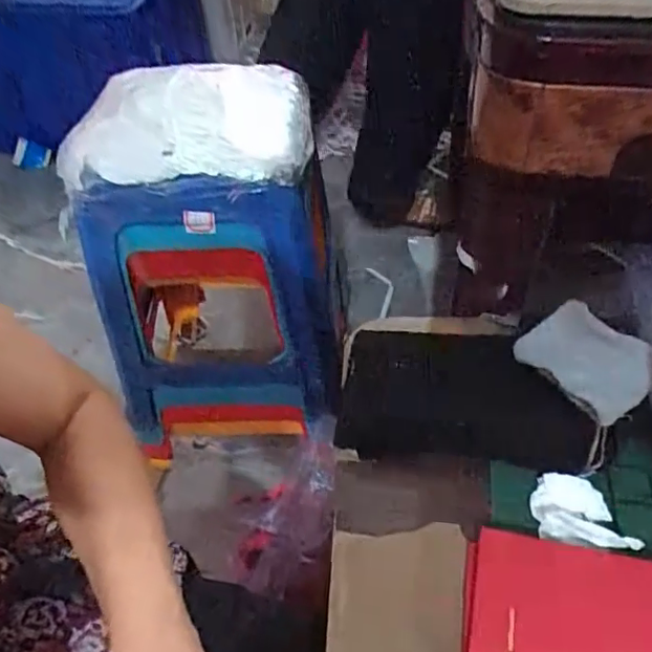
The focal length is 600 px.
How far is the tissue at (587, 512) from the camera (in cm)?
39.9
